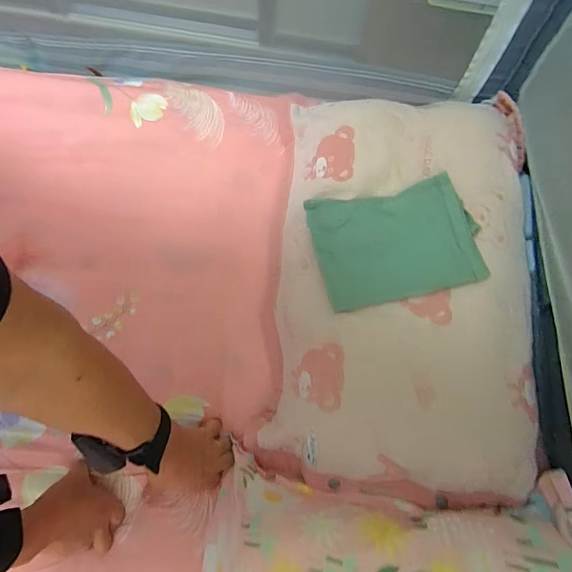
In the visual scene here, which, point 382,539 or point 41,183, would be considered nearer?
point 382,539

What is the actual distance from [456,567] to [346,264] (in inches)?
13.51

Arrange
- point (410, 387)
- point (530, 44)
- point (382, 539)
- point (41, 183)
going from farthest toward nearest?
1. point (41, 183)
2. point (530, 44)
3. point (410, 387)
4. point (382, 539)

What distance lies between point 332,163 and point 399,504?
44.4 cm

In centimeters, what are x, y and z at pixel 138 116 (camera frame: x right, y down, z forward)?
(-23.0, -26.4, 59.5)

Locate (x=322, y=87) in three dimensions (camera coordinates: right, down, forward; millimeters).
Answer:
(63, -344, 658)

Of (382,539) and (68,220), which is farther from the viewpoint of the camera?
(68,220)

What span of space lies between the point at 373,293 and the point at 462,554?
0.291 metres

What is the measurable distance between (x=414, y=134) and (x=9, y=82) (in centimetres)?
64.4

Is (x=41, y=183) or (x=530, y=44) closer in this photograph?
(x=530, y=44)

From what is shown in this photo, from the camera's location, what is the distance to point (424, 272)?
0.481 m

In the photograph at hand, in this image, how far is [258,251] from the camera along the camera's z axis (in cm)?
56.0

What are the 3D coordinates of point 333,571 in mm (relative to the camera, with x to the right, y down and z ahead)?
(47, 281, 375)

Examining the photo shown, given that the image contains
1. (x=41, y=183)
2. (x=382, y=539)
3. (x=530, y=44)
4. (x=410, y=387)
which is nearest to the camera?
(x=382, y=539)

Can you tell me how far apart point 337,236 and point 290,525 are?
1.095 ft

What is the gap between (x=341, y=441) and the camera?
1.438 ft

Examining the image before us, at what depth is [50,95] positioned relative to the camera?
60.6 centimetres

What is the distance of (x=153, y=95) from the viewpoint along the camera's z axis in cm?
61.0

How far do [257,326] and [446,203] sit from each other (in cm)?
30.0

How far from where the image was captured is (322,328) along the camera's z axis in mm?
486

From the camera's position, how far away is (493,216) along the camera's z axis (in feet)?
1.624

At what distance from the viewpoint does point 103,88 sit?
1.984ft

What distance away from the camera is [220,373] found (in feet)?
1.776
